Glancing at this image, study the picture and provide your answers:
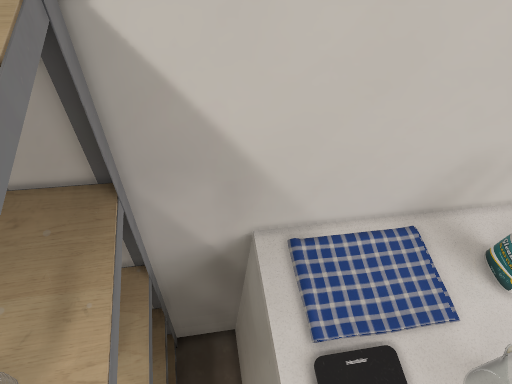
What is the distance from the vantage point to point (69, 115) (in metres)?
0.490

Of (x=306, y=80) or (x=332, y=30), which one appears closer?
(x=332, y=30)

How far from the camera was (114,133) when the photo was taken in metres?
0.535

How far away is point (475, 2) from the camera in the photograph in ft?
1.489

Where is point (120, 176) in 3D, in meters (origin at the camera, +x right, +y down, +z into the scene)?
(-0.229, -0.026, 0.618)

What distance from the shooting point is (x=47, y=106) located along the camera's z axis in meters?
0.477

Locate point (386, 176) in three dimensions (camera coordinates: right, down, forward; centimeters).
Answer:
(27.1, -3.2, 76.0)

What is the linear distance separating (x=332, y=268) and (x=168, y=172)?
1.399 ft

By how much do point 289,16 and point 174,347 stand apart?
136.5cm

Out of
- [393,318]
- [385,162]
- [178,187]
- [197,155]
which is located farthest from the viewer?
[393,318]

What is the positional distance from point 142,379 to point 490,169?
0.874 meters

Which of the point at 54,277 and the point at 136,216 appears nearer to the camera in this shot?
the point at 54,277

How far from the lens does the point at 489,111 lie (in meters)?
0.637

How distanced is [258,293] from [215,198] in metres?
0.279

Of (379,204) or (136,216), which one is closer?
(136,216)

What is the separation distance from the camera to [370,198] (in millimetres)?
827

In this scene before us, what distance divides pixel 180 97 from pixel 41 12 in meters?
0.195

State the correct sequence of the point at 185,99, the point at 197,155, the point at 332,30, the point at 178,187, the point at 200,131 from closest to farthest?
1. the point at 332,30
2. the point at 185,99
3. the point at 200,131
4. the point at 197,155
5. the point at 178,187

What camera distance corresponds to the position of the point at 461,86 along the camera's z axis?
574 mm

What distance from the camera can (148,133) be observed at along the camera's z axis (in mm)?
547

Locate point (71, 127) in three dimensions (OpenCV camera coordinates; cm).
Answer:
(-25.8, -9.0, 51.3)

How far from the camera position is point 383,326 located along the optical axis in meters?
0.755

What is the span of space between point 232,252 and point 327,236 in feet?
0.813
